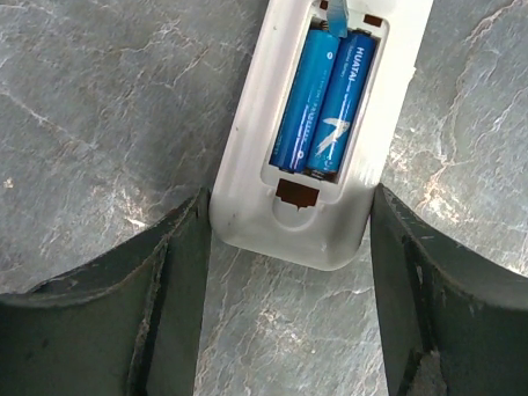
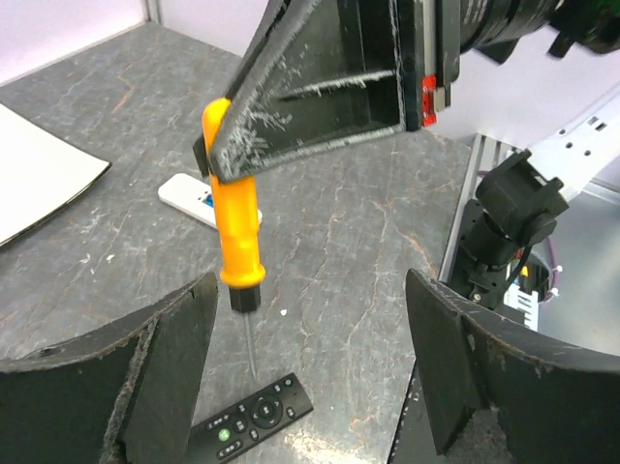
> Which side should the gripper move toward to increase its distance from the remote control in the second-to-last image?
left
